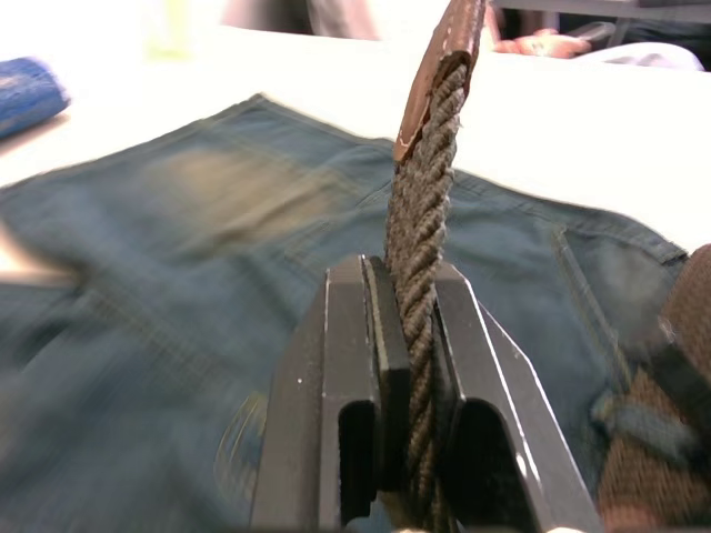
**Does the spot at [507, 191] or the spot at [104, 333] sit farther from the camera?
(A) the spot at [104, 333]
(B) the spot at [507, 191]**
B

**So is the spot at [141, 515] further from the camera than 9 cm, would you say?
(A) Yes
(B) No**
A

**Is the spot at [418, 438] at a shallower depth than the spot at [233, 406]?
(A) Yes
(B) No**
A

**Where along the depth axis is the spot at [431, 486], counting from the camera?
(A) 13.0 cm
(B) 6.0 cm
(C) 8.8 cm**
B

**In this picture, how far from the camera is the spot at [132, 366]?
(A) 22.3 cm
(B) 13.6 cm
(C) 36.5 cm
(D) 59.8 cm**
A

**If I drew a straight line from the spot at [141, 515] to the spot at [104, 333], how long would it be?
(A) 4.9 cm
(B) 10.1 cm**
B

